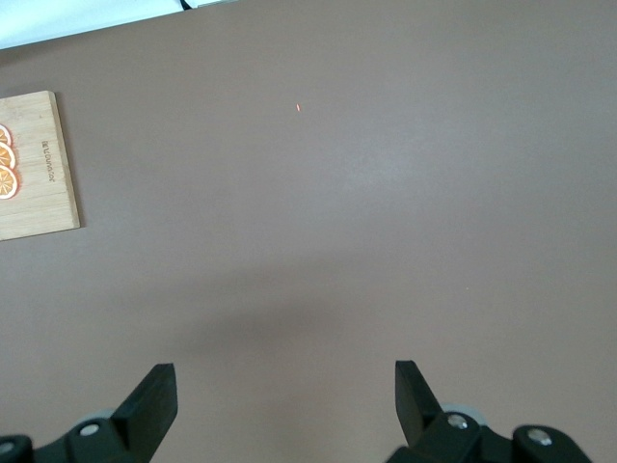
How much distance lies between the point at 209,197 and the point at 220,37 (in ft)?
0.879

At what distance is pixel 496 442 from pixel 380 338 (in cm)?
55.6

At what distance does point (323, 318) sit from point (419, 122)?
0.367m

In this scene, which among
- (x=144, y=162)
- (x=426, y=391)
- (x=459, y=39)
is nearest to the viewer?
(x=426, y=391)

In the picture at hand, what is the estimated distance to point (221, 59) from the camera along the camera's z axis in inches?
24.49

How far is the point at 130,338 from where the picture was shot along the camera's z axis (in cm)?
67.0

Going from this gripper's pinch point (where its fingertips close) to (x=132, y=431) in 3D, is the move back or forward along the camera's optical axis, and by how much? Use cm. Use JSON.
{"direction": "back", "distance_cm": 4.8}

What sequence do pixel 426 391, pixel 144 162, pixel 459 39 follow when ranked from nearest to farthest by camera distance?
pixel 426 391, pixel 459 39, pixel 144 162

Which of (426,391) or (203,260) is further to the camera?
(203,260)

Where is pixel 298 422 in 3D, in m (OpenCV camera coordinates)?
(-0.022, 0.337, 0.662)

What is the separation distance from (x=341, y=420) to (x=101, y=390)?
0.443 metres

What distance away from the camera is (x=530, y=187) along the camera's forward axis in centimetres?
60.6

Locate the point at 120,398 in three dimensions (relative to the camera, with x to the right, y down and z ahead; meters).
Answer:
(-0.351, 0.305, 0.680)

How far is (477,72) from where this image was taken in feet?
1.961

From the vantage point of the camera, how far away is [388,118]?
2.008 ft

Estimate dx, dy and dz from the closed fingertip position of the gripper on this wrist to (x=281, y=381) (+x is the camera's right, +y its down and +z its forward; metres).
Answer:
(-0.042, 0.203, 0.494)

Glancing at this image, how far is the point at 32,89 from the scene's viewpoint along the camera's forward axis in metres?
0.646

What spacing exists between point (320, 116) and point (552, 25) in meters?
0.392

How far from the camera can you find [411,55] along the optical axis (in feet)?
1.976

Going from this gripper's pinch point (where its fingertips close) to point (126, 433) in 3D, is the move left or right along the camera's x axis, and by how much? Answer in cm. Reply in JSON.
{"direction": "left", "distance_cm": 4.6}

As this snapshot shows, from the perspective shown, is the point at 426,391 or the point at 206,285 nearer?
the point at 426,391

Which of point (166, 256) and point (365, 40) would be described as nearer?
point (365, 40)

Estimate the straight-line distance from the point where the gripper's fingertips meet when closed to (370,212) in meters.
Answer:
0.484

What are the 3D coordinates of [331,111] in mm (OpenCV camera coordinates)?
(33, -201, 617)

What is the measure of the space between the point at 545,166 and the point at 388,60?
30.9cm

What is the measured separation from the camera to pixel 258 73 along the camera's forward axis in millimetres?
620

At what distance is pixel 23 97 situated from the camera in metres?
0.632
